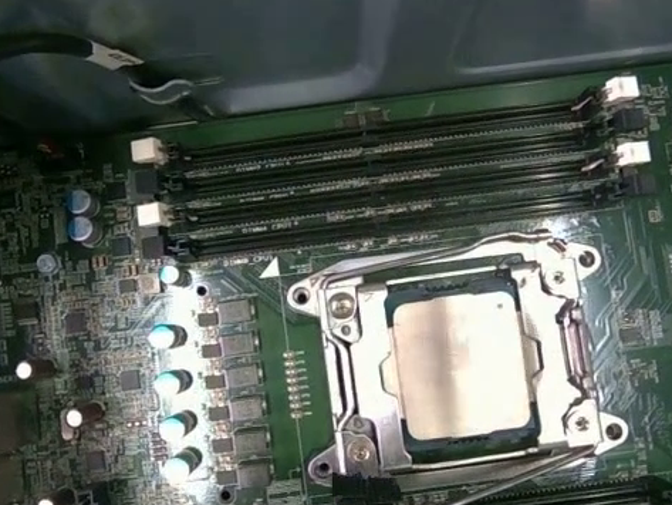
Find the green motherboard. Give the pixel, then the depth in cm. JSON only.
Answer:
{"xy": [249, 408], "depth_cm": 17.5}

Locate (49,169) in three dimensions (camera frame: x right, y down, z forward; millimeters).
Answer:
(-99, -28, 194)

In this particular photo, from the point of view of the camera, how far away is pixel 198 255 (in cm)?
18.3

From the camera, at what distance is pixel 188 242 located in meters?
0.178

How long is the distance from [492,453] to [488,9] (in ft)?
0.430

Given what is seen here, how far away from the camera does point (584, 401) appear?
0.580 feet

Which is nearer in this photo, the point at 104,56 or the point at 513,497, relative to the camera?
the point at 104,56

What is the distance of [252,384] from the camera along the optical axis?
17.8 centimetres

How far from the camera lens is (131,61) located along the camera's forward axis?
0.506ft

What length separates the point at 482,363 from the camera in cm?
17.6

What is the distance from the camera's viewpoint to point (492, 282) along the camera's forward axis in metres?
0.182

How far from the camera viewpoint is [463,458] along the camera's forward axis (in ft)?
0.581

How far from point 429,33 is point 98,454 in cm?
16.7

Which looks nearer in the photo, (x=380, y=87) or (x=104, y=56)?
(x=104, y=56)

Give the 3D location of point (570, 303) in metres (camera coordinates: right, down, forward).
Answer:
(0.076, 0.017, 0.181)

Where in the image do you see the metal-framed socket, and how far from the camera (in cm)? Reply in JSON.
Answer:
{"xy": [347, 366], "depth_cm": 17.9}
